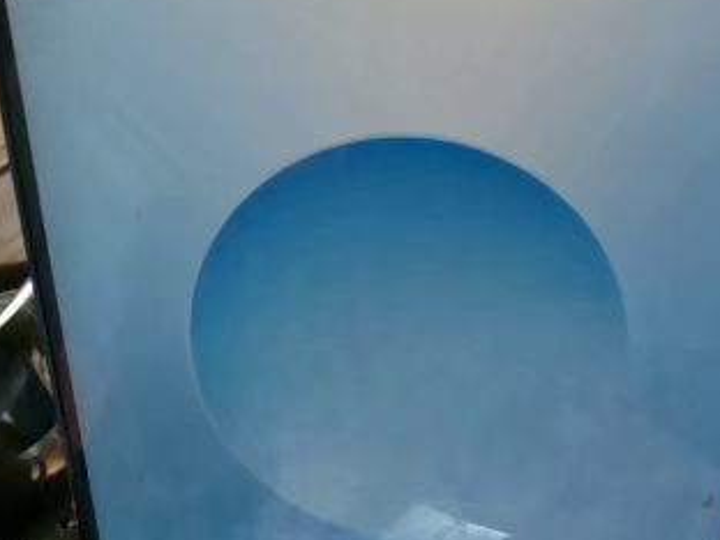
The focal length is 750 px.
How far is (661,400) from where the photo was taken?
7.4cm

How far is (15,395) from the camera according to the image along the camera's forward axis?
1.710ft

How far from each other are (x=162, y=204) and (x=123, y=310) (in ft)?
0.039

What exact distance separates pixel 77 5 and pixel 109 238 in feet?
0.069

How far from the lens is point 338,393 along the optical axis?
7.8 centimetres

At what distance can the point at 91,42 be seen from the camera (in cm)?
6.9

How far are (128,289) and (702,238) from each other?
56 mm

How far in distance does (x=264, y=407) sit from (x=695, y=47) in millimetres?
54

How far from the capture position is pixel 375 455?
80mm

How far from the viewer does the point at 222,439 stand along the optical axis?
80 millimetres

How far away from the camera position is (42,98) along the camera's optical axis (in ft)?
0.233

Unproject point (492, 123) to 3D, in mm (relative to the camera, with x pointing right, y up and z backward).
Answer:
(12, 13, -67)

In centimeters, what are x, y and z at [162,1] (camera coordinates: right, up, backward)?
(-1.7, 2.3, -6.7)

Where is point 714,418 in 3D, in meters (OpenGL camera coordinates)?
(0.037, -0.015, -0.075)

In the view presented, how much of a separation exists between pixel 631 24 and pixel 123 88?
0.045m

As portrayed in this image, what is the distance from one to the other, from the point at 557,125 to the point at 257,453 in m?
0.046

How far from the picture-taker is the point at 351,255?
0.240ft

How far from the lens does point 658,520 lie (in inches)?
3.10
